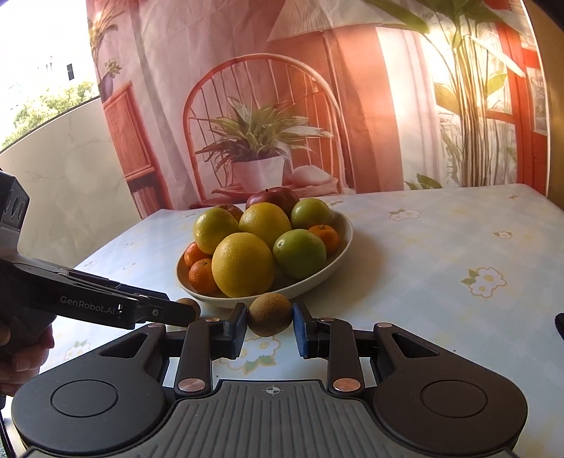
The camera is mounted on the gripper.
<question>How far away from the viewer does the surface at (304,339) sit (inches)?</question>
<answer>about 4 in</answer>
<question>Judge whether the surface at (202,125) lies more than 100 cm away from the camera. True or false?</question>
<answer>false</answer>
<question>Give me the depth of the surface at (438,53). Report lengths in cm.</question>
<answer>about 32 cm</answer>
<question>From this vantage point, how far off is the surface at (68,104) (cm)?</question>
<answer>about 441 cm</answer>
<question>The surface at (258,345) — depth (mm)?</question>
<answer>about 190 mm</answer>
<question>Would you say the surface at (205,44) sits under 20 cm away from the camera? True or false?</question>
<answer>false</answer>
